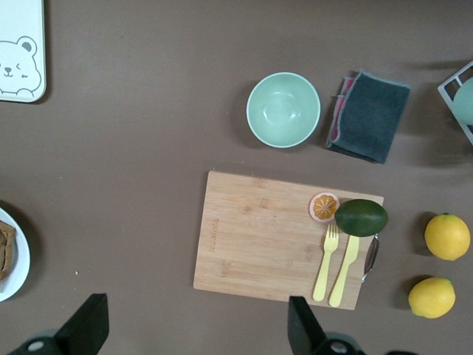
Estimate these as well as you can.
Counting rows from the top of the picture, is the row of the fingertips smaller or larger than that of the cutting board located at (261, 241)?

Larger.

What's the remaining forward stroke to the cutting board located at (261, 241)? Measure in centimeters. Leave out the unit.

41.1

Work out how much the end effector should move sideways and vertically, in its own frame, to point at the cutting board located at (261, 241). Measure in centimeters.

right 9.0, down 8.3

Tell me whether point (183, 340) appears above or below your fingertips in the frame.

Below.

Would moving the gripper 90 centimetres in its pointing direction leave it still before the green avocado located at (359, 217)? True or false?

False.

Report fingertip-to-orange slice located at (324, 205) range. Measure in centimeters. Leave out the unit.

44.7

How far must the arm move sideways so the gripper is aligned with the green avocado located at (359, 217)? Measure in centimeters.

right 24.5

